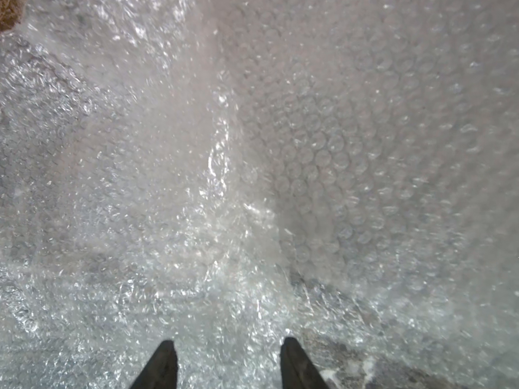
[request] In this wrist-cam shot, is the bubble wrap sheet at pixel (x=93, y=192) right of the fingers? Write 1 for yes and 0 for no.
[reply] 0
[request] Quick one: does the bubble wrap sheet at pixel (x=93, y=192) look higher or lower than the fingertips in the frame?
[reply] Higher.
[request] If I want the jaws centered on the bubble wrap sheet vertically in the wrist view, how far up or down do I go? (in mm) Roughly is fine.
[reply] Up by 4 mm.
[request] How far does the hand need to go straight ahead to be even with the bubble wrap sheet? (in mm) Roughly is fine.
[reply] 131 mm.
